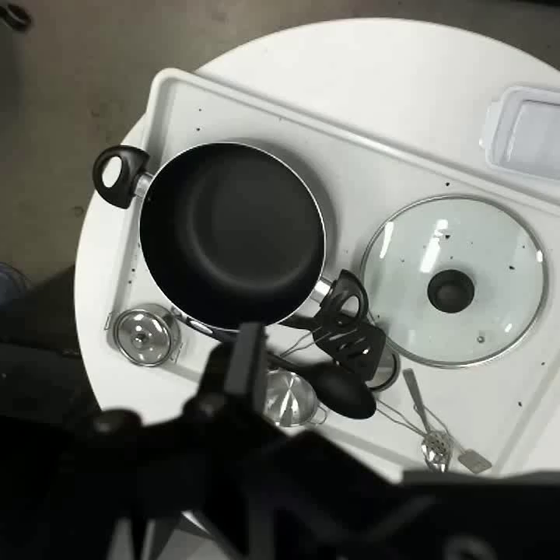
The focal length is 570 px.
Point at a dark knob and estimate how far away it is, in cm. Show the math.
Pixel: (451, 285)
Opposite edges: (430, 281), (471, 301)
Apparent size = √((471 − 430)² + (301 − 281)²) = 46 px
Real size ≈ 6.0 cm
Depth = focal length × real size / apparent size = 570 × 6.0 / 46 = 74.3 cm
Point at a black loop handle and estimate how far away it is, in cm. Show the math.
Pixel: (119, 193)
Opposite edges: (105, 200), (128, 146)
Apparent size = √((128 − 105)² + (200 − 146)²) = 59 px
Real size ≈ 8.0 cm
Depth = focal length × real size / apparent size = 570 × 8.0 / 59 = 77.3 cm
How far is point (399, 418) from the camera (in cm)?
87.3
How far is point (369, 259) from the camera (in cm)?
79.9
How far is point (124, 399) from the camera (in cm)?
99.0
